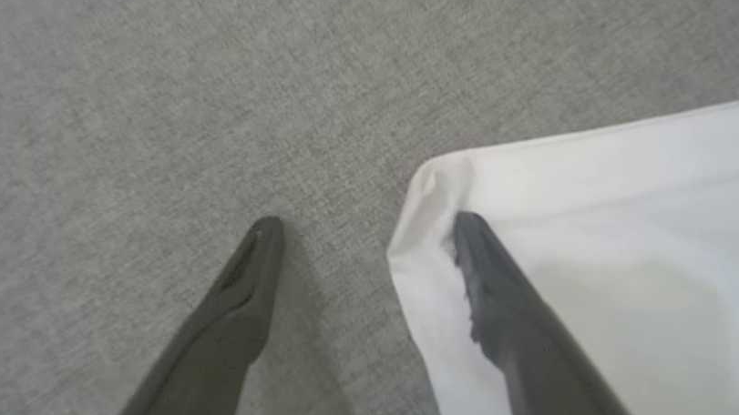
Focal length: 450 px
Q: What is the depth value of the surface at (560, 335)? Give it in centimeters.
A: About 7.2 centimeters from the camera.
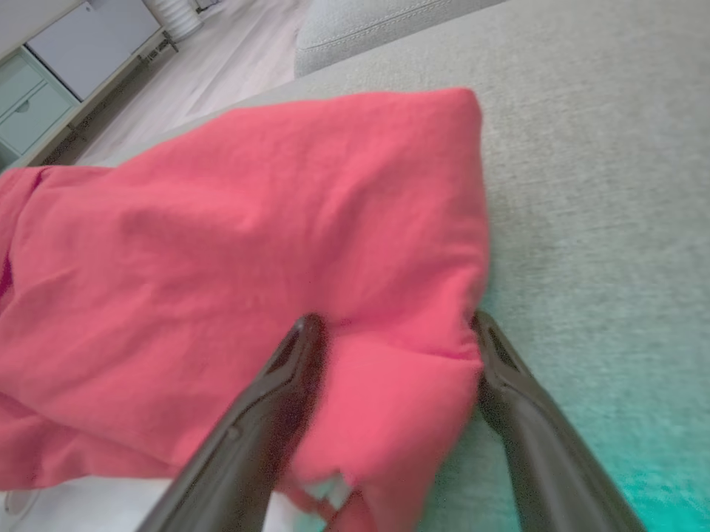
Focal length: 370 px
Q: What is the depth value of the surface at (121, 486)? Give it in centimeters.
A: About 12.0 centimeters from the camera.
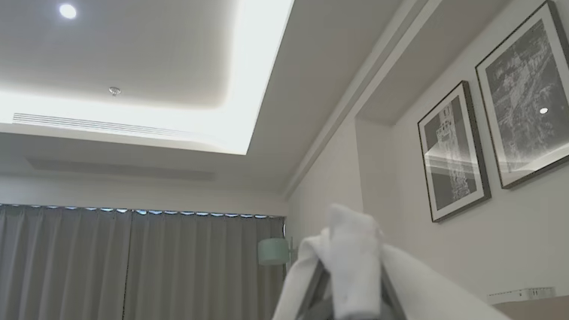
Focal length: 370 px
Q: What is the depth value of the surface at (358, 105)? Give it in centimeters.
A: About 235.7 centimeters from the camera.
